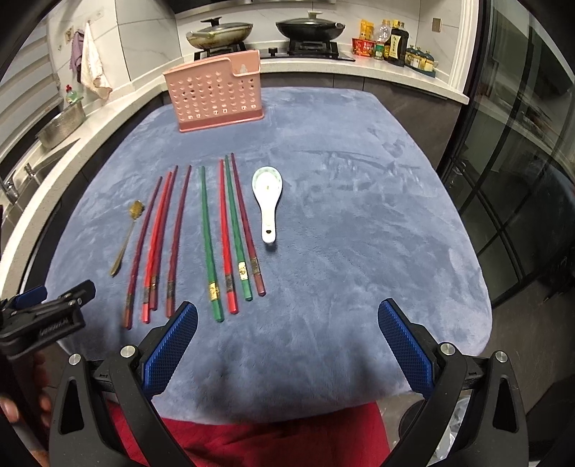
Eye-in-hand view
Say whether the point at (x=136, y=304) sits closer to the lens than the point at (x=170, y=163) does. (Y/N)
Y
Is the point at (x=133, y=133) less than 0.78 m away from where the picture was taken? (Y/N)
Y
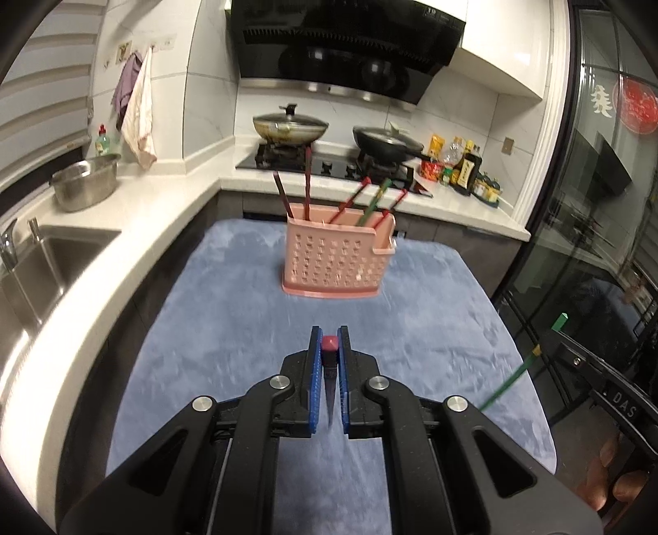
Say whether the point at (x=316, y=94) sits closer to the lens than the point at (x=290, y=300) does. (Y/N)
N
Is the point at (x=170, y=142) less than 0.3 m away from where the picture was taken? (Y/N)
N
